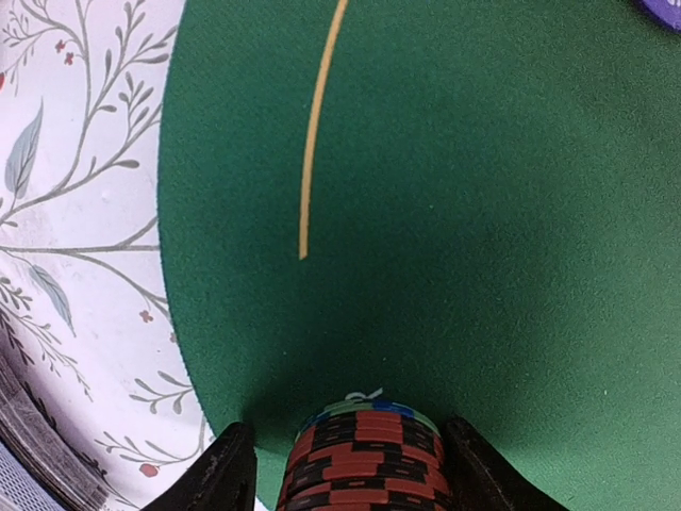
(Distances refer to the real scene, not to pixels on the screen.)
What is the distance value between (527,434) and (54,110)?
16.9 cm

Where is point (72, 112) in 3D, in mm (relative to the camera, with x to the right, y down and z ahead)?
(-73, -38, 74)

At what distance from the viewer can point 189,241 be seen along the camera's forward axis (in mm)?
80

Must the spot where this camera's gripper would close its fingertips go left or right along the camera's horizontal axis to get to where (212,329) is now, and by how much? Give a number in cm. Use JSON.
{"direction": "left", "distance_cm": 3.4}

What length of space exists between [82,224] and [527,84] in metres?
0.12

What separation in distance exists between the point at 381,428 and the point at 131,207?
0.08m

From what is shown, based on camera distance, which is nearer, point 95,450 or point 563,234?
point 563,234

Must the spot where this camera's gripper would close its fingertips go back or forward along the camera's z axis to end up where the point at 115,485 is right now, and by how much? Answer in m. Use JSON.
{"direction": "forward", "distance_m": 0.022}

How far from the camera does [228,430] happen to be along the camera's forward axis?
85mm

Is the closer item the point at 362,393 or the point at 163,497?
the point at 163,497

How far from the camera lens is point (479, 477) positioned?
0.07 metres

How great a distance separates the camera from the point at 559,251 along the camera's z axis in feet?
0.25

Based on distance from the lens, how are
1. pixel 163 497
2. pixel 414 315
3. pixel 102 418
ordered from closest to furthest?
pixel 163 497, pixel 414 315, pixel 102 418

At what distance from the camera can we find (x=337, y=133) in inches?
2.84

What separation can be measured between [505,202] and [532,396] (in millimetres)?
57

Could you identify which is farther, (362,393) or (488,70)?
(362,393)

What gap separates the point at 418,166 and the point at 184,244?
5.6 cm

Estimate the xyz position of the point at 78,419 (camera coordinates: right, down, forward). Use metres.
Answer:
(-0.103, 0.065, 0.105)

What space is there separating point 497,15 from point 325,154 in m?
0.05

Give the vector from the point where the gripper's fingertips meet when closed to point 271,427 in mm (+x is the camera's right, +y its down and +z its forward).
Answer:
(-22, -3, 1)

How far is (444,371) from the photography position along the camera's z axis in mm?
86

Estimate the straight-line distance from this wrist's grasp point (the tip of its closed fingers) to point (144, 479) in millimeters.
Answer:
92

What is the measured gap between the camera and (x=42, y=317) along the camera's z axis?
0.304ft

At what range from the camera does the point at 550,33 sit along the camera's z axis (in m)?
0.06

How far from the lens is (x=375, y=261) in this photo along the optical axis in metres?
0.08

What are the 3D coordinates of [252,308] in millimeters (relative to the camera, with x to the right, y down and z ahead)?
(-21, 13, 84)

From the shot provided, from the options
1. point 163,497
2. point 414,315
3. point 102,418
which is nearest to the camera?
point 163,497
